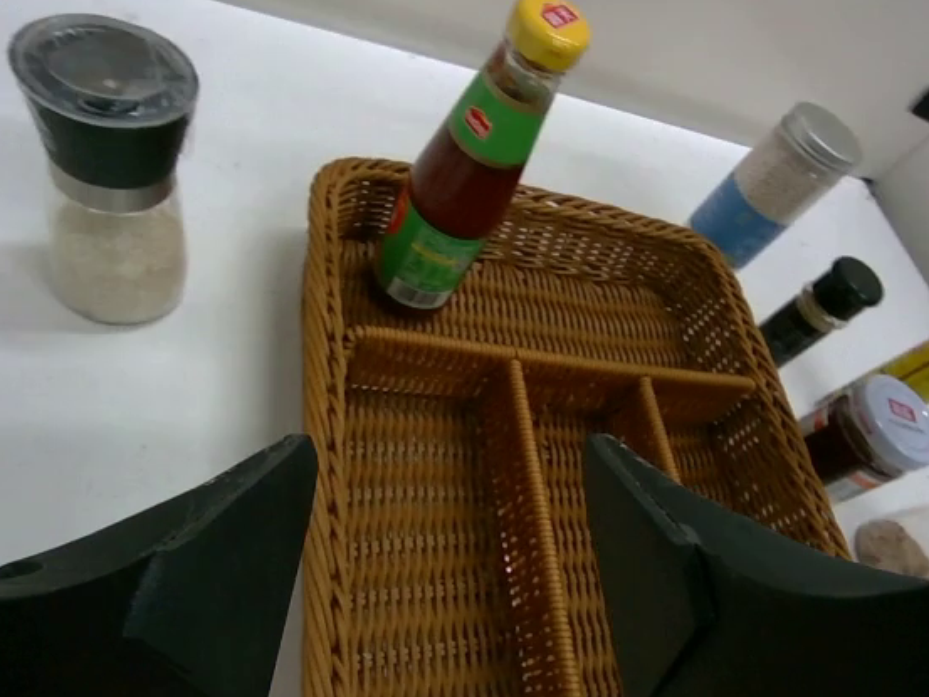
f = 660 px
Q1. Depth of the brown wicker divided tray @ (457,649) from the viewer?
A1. Roughly 30.6 cm

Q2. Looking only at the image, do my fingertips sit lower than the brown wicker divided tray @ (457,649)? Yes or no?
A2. No

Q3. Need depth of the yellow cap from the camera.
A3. Roughly 24.8 cm

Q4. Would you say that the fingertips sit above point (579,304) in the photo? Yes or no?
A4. No

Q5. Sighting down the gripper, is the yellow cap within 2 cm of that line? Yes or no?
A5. No

